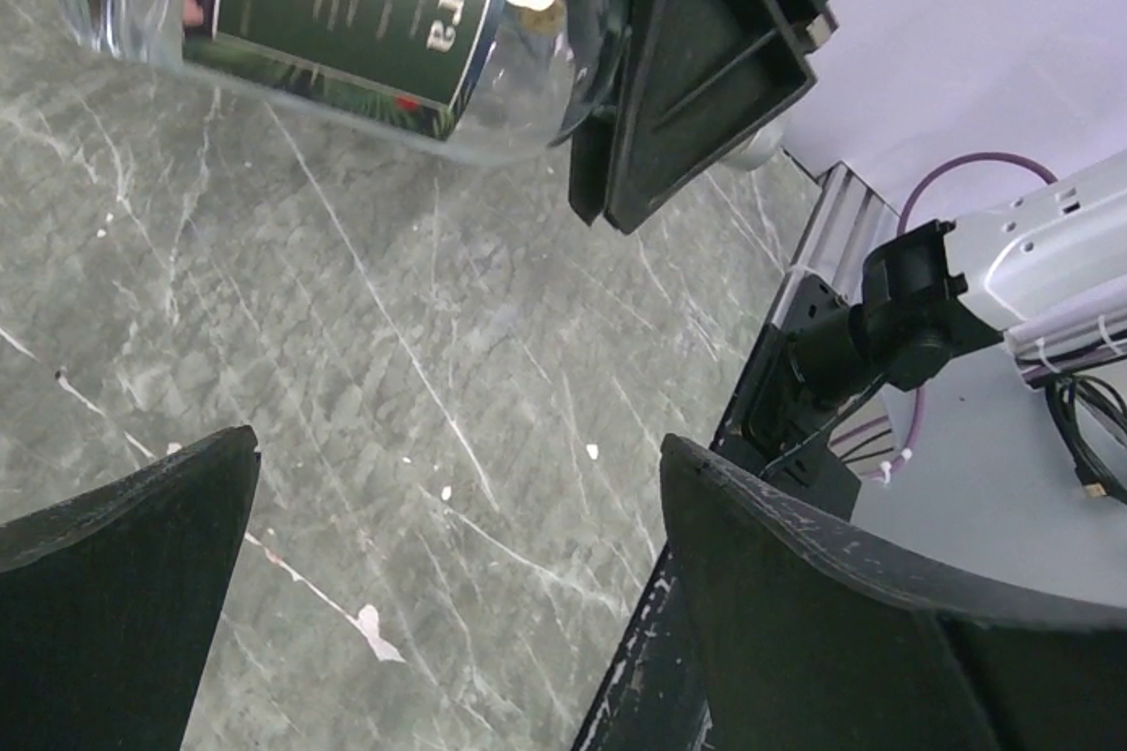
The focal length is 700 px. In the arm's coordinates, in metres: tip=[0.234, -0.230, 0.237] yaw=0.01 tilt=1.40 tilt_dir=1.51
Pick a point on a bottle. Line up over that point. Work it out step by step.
Bottle: pixel (454, 60)
Where the gripper would land: (273, 605)
Error right in the picture ≈ -0.008 m, after correcting for the viewing angle (in raw pixels, the point is right of the landing spot)
Error up in the picture ≈ 0.108 m
Picture right, in the arm's axes = (cos(yaw), sin(yaw)) = (cos(0.01), sin(0.01)) = (1.000, 0.010)
Picture up, in the arm's axes = (-sin(yaw), cos(yaw)) = (-0.010, 1.000)
Move = error right × picture right + error up × picture up = -0.008 × (1.000, 0.010) + 0.108 × (-0.010, 1.000) = (-0.009, 0.108) m
Target = tip + move = (0.234, -0.230) + (-0.009, 0.108) = (0.225, -0.122) m
Length of the move = √((-0.009)² + 0.108²) = 0.108 m
Lined up before the move (within 0.02 m)? 0.108 ≥ 0.02, so no
